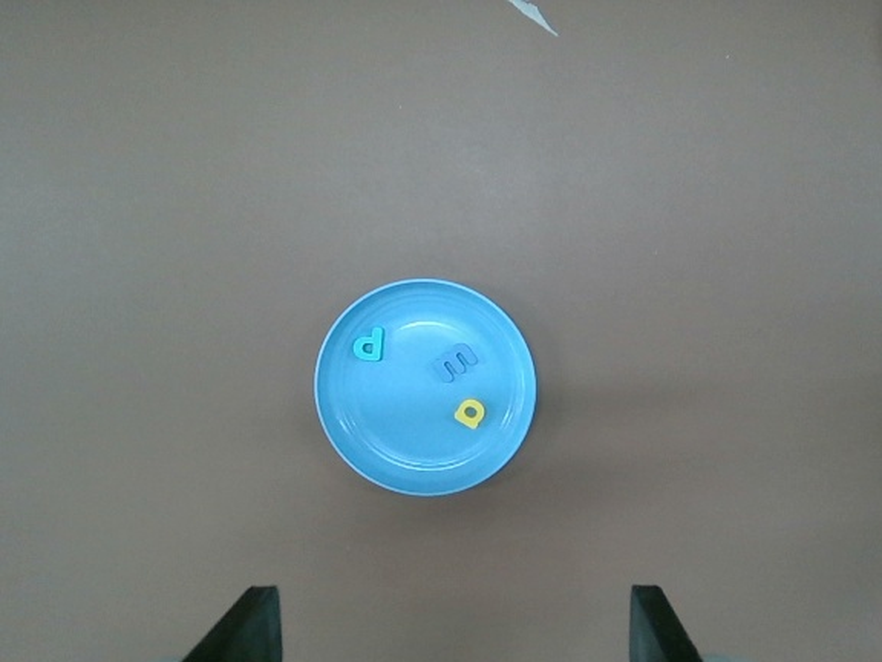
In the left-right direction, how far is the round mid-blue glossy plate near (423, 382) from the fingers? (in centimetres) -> 5.6 to the left
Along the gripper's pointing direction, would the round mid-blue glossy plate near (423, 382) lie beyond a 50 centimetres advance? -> No
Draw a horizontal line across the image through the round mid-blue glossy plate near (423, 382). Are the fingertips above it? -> No
